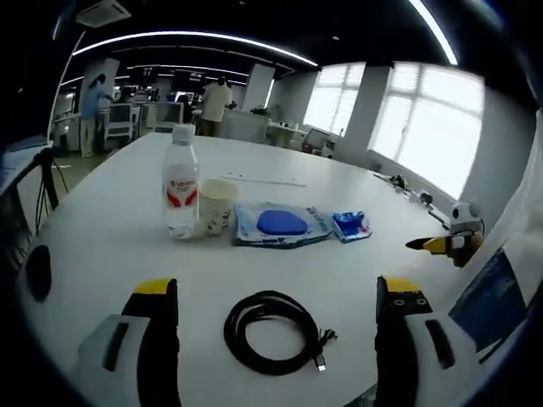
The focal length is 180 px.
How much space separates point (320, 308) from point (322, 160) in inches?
42.67

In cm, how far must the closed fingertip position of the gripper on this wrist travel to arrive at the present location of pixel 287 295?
13.1

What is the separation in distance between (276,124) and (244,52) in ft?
9.705

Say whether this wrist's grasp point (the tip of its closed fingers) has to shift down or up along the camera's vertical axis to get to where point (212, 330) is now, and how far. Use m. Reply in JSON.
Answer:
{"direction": "down", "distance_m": 0.094}

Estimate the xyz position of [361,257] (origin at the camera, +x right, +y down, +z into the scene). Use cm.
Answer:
(18.1, 12.1, 34.3)

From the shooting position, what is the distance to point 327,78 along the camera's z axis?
3.617 metres

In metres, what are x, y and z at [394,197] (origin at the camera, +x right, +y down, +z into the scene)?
(0.699, -0.020, 0.909)

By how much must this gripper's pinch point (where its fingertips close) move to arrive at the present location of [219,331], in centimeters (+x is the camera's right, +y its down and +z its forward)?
(-6.2, 9.5, 3.0)

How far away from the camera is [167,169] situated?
0.661ft

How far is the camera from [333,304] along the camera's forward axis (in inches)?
8.84

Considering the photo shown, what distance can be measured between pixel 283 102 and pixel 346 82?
2951mm

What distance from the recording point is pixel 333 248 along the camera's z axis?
0.349 meters

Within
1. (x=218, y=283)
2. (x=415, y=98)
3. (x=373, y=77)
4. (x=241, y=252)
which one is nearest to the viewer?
(x=218, y=283)

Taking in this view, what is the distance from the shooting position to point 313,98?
414.6cm

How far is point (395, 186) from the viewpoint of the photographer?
1293 millimetres

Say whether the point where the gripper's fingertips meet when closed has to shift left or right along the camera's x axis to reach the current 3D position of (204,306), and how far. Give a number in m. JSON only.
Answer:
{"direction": "left", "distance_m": 0.085}

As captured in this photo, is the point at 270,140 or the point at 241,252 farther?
the point at 270,140

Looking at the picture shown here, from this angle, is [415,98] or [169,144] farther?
[415,98]

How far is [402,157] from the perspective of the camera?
2.090 m

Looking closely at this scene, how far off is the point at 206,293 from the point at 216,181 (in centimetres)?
18.9

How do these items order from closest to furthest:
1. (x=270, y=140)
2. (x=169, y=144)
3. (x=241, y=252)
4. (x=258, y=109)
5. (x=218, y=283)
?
1. (x=218, y=283)
2. (x=241, y=252)
3. (x=169, y=144)
4. (x=258, y=109)
5. (x=270, y=140)

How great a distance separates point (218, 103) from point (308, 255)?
2703mm

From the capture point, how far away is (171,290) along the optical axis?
0.081 metres

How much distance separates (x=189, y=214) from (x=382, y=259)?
0.408m

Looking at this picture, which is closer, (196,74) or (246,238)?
(246,238)

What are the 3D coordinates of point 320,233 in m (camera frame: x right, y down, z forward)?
(0.090, 0.068, 0.366)

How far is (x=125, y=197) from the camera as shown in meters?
0.294
